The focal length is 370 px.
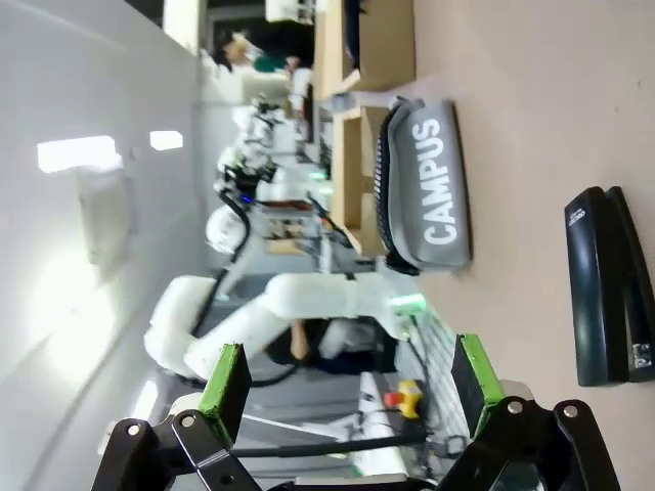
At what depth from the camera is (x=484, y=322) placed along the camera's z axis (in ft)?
1.21

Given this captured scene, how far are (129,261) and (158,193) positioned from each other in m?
1.06

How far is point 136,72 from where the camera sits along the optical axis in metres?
3.09

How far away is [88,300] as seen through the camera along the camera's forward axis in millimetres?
2376

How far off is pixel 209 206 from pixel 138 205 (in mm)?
2362

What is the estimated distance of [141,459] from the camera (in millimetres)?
76

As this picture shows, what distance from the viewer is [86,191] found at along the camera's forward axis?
2.40 m

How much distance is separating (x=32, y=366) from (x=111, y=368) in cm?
101.0

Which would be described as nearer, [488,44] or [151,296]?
[488,44]

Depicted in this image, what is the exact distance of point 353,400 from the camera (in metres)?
3.67

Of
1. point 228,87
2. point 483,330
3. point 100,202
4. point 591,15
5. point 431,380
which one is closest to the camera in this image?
point 591,15

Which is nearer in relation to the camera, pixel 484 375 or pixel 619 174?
pixel 484 375

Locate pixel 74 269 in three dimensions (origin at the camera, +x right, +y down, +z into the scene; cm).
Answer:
(-185.2, 13.0, 222.0)

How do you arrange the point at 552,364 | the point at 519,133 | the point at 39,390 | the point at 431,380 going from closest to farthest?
1. the point at 552,364
2. the point at 519,133
3. the point at 431,380
4. the point at 39,390

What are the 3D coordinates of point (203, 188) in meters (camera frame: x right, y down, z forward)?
(-2.059, -0.996, 5.622)

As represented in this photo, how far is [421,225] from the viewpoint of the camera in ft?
1.35

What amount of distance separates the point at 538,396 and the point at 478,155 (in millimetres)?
245

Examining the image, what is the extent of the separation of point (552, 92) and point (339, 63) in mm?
526

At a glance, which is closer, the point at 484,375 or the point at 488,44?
the point at 484,375

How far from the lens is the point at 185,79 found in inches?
180.63

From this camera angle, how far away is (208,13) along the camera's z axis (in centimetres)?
492.1

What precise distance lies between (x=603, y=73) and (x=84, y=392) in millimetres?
3019

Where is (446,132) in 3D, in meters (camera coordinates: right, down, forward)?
(0.131, -0.137, 0.400)
